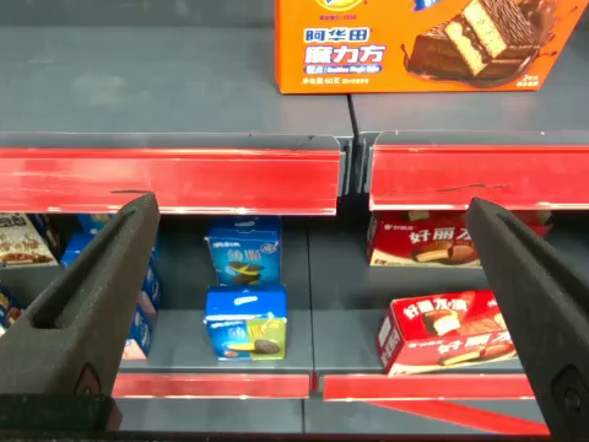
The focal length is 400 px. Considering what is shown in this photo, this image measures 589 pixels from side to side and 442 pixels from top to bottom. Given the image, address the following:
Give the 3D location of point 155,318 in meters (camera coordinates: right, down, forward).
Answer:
(-0.212, 0.148, 0.605)

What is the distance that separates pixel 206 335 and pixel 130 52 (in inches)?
16.52

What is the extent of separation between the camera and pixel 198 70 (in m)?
0.29

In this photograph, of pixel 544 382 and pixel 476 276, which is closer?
pixel 544 382

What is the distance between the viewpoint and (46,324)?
77mm

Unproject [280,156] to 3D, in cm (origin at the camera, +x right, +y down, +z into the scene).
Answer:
(-0.9, -3.9, 24.2)

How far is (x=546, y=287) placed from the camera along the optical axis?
87 millimetres

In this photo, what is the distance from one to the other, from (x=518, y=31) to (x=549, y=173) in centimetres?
8.9

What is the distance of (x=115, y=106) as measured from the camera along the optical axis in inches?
10.26

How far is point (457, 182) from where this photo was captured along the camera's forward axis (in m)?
0.25

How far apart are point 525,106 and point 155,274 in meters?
0.53

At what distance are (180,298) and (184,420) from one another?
207 millimetres

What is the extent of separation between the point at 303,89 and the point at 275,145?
1.97 inches

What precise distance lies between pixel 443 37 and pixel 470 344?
0.41m

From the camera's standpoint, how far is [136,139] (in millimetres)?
243

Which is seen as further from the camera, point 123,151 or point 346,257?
point 346,257

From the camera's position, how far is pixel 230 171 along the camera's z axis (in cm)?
24.6

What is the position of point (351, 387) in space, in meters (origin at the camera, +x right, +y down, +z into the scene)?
(0.082, 0.242, 0.586)

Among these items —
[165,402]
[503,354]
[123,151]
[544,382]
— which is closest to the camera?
[544,382]

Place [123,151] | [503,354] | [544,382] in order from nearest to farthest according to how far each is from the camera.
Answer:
[544,382] → [123,151] → [503,354]

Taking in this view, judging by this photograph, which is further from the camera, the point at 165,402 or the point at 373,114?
the point at 165,402

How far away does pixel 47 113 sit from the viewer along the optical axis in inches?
10.01

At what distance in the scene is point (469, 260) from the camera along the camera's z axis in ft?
2.23
